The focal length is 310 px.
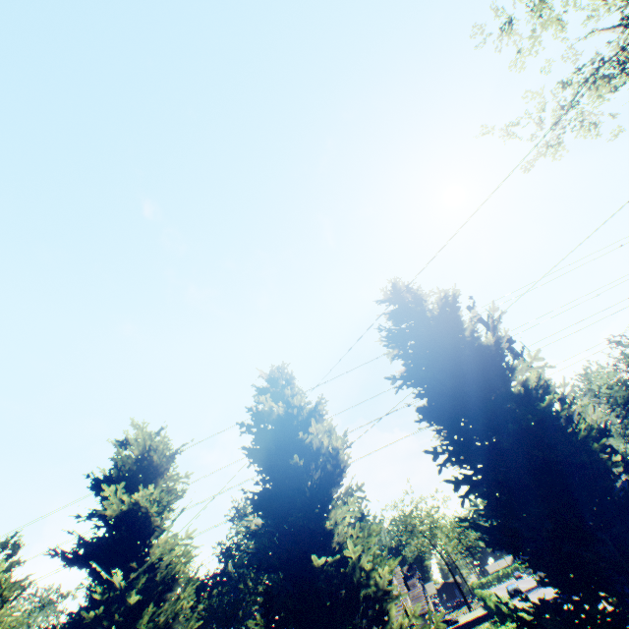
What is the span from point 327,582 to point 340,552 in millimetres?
1027

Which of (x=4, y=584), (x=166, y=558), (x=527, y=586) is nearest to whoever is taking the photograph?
(x=166, y=558)

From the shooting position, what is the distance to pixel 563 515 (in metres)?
6.88

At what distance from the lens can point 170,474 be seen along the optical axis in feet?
36.5

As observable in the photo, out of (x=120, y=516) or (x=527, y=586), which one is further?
(x=527, y=586)

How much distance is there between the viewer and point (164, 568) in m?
9.21

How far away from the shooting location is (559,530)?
5.91 meters

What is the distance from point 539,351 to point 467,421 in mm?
2709

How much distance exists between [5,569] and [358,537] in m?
12.6

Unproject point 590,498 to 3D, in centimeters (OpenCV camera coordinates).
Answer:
(533, 356, 608)

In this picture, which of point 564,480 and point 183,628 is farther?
point 183,628

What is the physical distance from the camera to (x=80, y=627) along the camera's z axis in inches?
295

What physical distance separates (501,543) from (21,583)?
15.0m

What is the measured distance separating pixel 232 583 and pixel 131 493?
84.9m

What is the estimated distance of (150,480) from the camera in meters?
10.7

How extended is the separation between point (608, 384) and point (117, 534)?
38.0 meters

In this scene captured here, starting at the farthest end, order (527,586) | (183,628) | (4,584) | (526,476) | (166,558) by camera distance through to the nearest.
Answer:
(527,586)
(4,584)
(166,558)
(183,628)
(526,476)

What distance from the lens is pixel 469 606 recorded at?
6091 cm

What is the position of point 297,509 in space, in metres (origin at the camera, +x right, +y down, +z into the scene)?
(-0.46, 5.16, 8.32)

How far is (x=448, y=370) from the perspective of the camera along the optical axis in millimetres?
8234

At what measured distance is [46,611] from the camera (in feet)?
211

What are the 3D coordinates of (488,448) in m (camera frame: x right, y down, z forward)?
(4.35, 3.34, 7.84)

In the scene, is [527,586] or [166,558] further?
[527,586]
